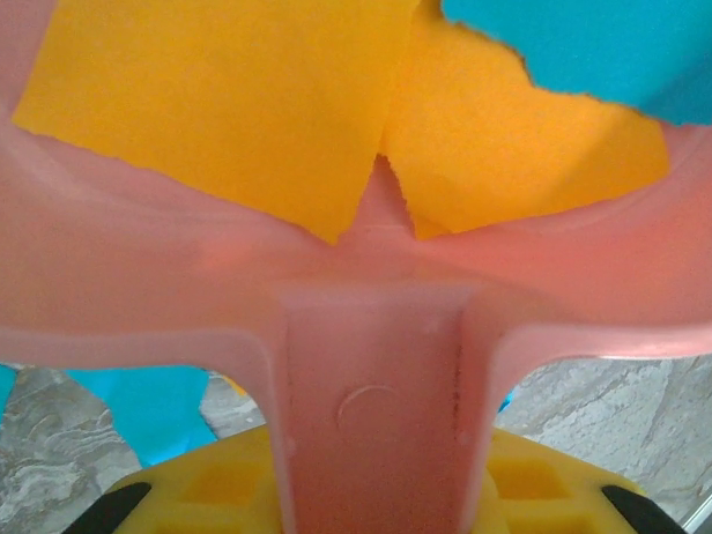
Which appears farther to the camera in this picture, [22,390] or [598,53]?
[22,390]

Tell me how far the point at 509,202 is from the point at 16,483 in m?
0.233

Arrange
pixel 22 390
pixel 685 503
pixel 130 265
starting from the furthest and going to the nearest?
pixel 685 503 → pixel 22 390 → pixel 130 265

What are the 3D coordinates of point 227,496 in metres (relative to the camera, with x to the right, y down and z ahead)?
(-0.020, 0.036, 0.071)

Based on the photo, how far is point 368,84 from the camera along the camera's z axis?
0.066 m

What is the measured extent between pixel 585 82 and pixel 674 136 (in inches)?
0.64

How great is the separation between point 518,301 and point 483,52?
3.8cm

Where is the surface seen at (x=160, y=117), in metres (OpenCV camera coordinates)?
(-0.029, -0.022, 0.067)

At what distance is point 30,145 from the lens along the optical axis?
67 mm

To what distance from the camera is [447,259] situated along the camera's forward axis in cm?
6.7

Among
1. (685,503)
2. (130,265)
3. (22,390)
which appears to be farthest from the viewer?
(685,503)

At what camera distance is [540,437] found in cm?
22.3

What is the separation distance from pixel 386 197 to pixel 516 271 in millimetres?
24

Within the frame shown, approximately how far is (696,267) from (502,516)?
0.138 feet

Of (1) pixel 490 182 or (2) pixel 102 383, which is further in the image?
(2) pixel 102 383

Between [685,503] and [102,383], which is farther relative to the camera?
[685,503]

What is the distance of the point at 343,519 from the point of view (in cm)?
6.1

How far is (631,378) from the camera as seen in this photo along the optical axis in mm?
224

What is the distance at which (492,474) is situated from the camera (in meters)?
0.070

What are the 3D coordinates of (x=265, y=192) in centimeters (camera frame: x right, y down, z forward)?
(-1.4, -1.2, 7.1)

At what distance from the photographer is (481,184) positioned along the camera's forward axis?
0.073 meters

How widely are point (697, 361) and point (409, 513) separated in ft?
0.779

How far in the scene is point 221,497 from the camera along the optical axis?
0.230 ft
